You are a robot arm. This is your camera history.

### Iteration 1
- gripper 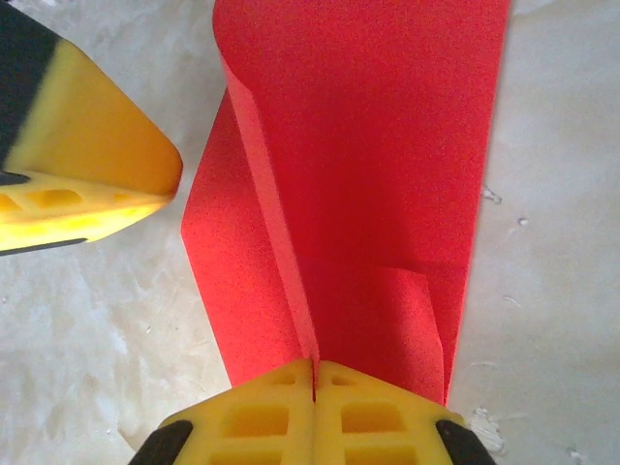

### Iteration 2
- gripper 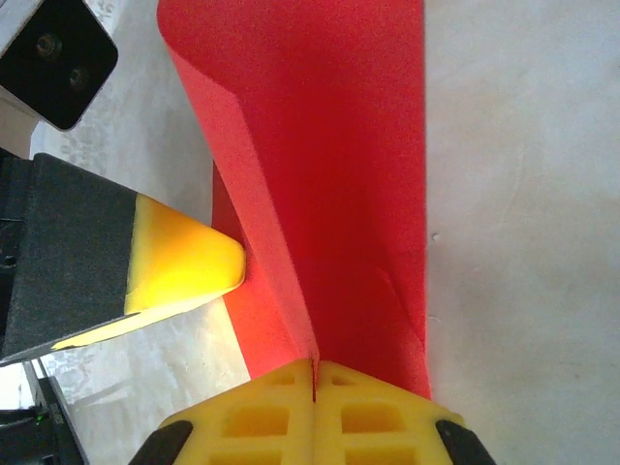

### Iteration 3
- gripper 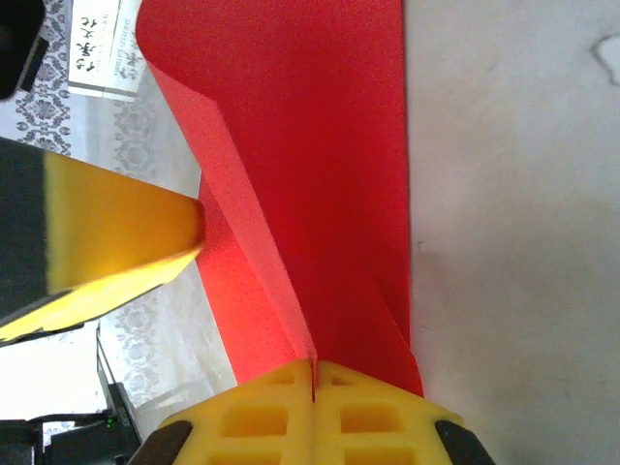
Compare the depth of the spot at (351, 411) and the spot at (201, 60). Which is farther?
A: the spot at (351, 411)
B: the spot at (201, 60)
B
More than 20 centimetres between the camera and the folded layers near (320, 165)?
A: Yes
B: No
B
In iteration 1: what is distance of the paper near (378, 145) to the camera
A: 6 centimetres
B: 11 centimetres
B
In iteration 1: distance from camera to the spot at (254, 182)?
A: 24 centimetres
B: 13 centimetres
B
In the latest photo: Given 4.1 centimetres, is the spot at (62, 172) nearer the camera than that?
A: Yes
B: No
B
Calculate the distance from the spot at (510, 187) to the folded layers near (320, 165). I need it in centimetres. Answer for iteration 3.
4 centimetres
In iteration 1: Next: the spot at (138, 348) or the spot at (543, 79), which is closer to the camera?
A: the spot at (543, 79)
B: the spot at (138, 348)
A
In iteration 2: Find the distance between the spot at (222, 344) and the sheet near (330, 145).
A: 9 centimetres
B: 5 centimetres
A
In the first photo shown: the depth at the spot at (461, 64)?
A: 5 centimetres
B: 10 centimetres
B
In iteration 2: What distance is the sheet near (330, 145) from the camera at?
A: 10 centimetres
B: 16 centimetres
A
